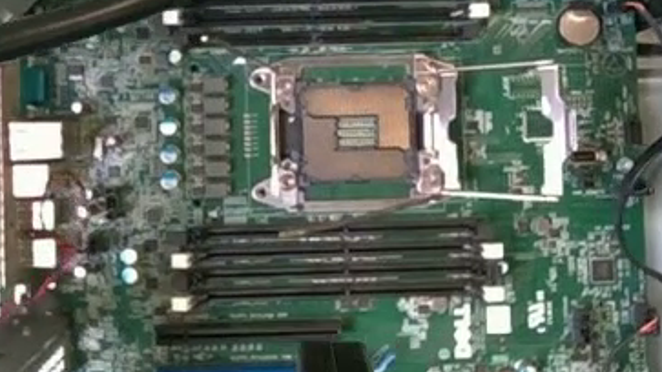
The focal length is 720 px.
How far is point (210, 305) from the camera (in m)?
0.35
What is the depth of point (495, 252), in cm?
33.9
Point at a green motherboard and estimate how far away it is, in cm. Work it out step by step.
Location: (371, 148)
Opposite edges: (55, 202), (611, 202)
Apparent span = 611 - 55 = 556 px
Physical span ≈ 27.8 cm
Distance = focal length * physical span / apparent span = 720 * 27.8 / 556 = 36.0 cm
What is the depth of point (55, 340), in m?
0.33
